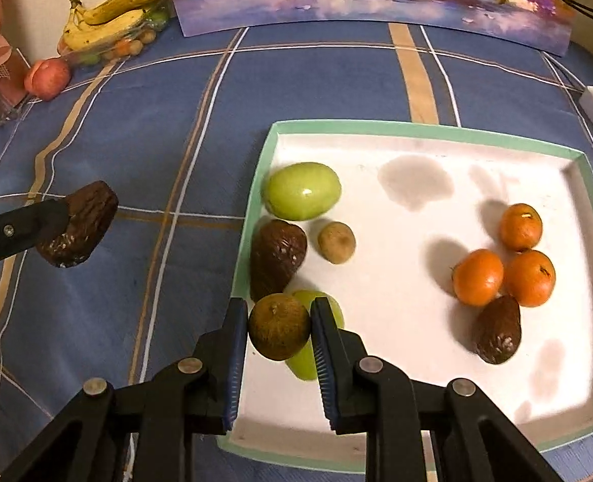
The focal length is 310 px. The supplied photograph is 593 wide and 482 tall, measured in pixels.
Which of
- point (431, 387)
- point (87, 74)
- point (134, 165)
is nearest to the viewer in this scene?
point (431, 387)

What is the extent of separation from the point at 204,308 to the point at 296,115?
0.592 feet

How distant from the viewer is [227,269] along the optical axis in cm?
21.7

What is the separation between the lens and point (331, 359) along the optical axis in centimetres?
8.7

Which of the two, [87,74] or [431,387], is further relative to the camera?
[87,74]

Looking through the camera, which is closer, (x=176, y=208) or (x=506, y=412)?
(x=506, y=412)

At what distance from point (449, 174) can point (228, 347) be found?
0.213 meters

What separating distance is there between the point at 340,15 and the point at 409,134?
0.234 m

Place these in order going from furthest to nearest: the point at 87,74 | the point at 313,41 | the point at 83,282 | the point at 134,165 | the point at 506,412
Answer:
the point at 87,74 > the point at 313,41 > the point at 134,165 > the point at 83,282 > the point at 506,412

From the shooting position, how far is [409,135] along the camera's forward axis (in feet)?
0.723

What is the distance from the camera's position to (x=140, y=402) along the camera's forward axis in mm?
67

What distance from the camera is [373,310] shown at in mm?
192

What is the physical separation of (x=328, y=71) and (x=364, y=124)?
0.107 meters

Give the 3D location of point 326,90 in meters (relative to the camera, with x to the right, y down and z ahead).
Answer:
(0.030, -0.142, 0.270)

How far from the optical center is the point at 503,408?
15.1cm

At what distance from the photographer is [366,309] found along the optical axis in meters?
0.192

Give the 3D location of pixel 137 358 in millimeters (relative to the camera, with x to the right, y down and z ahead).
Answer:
(-115, 88, 196)

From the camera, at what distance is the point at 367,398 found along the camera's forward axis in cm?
7.4

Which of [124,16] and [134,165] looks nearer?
[134,165]

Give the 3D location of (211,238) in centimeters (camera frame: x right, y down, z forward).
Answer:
(-6.4, -0.1, 22.8)

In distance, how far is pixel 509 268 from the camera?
0.173 m

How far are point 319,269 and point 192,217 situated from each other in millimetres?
109

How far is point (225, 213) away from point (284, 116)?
105 mm
